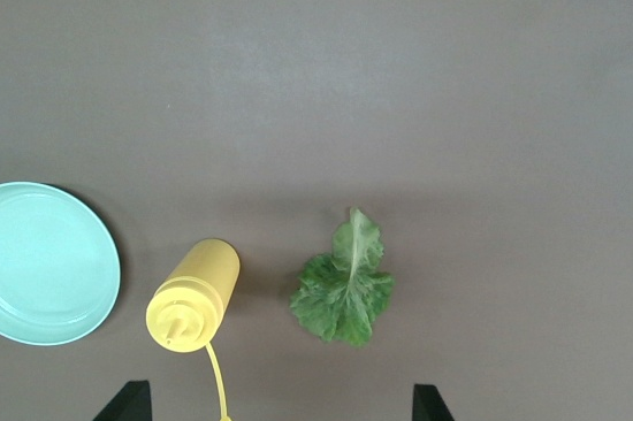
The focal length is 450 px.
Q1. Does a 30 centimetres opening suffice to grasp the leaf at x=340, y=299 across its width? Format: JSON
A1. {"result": true}

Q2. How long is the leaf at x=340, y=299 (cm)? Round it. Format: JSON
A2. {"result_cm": 16}

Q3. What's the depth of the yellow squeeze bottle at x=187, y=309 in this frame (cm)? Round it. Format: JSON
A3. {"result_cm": 37}

